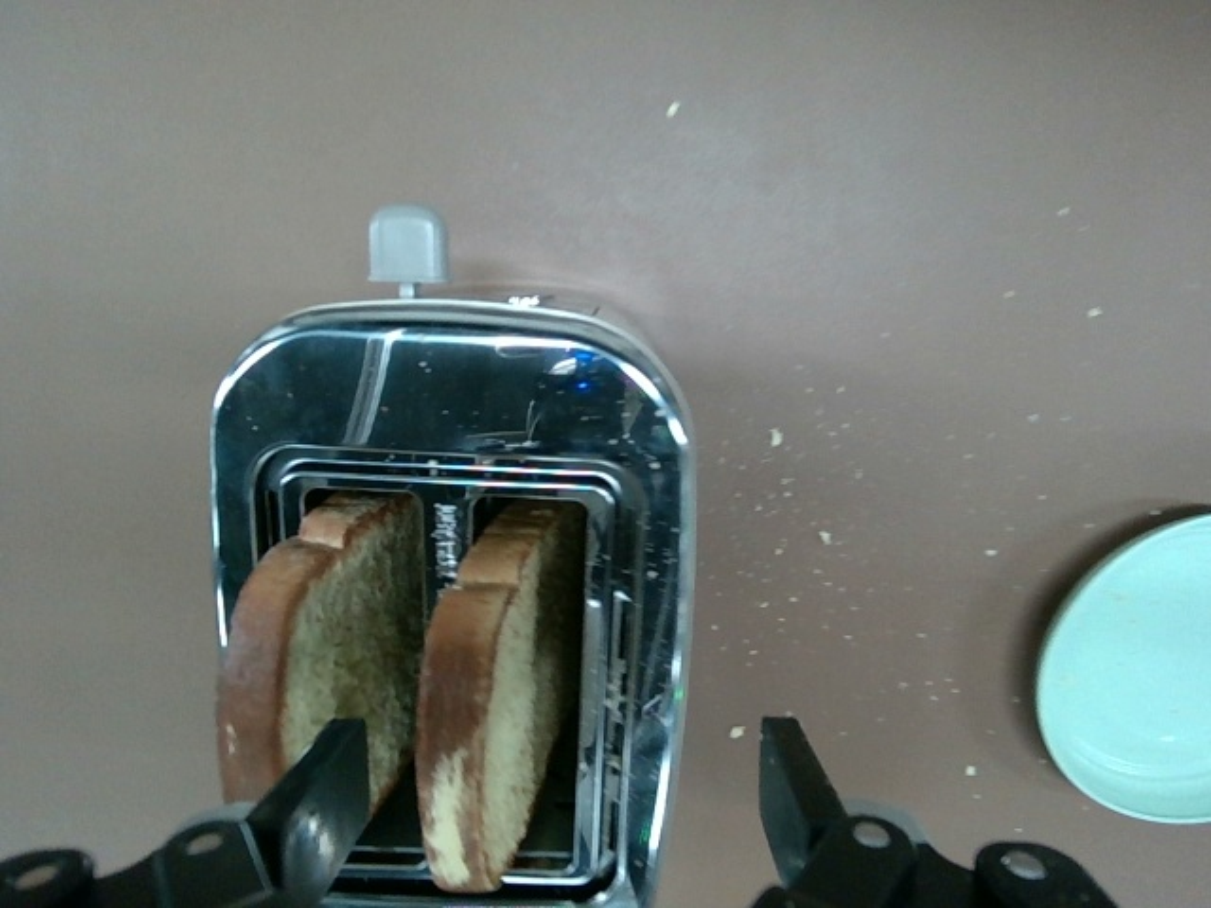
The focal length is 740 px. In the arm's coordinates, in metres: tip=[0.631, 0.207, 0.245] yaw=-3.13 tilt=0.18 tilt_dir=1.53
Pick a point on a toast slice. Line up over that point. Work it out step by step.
Toast slice: pixel (326, 638)
Where the gripper would land: (581, 598)
Offset right in the image ≈ -0.070 m
Offset up in the image ≈ 0.002 m
Image right, in the arm's axes = (cos(yaw), sin(yaw)) = (cos(-3.13), sin(-3.13)) = (-1.000, -0.012)
Image up, in the arm's axes = (-sin(yaw), cos(yaw)) = (0.012, -1.000)
Move = offset right * image right + offset up * image up = -0.070 * (-1.000, -0.012) + 0.002 * (0.012, -1.000) = (0.070, -0.001) m
Target = tip + move = (0.631, 0.207) + (0.070, -0.001) = (0.701, 0.206) m
Length of the move = sqrt(0.070^2 + (-0.001)^2) = 0.070 m
Lined up before the move (within 0.02 m)? 0.070 >= 0.02, so no
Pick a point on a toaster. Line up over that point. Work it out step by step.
Toaster: pixel (485, 398)
Where the gripper would land: (581, 598)
Offset right in the image ≈ -0.025 m
Offset up in the image ≈ 0.065 m
Image right, in the arm's axes = (cos(yaw), sin(yaw)) = (cos(-3.13), sin(-3.13)) = (-1.000, -0.012)
Image up, in the arm's axes = (-sin(yaw), cos(yaw)) = (0.012, -1.000)
Move = offset right * image right + offset up * image up = -0.025 * (-1.000, -0.012) + 0.065 * (0.012, -1.000) = (0.026, -0.065) m
Target = tip + move = (0.631, 0.207) + (0.026, -0.065) = (0.657, 0.142) m
Length of the move = sqrt(0.026^2 + (-0.065)^2) = 0.070 m
Lined up before the move (within 0.02 m)? 0.070 >= 0.02, so no
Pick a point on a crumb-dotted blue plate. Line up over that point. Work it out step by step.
Crumb-dotted blue plate: pixel (1124, 666)
Where the gripper would land: (581, 598)
Offset right in the image ≈ 0.313 m
Offset up in the image ≈ -0.135 m
Image right, in the arm's axes = (cos(yaw), sin(yaw)) = (cos(-3.13), sin(-3.13)) = (-1.000, -0.012)
Image up, in the arm's axes = (-sin(yaw), cos(yaw)) = (0.012, -1.000)
Move = offset right * image right + offset up * image up = 0.313 * (-1.000, -0.012) + (-0.135) * (0.012, -1.000) = (-0.315, 0.131) m
Target = tip + move = (0.631, 0.207) + (-0.315, 0.131) = (0.316, 0.338) m
Length of the move = sqrt((-0.315)^2 + 0.131^2) = 0.341 m
Lined up before the move (within 0.02 m)? 0.341 >= 0.02, so no
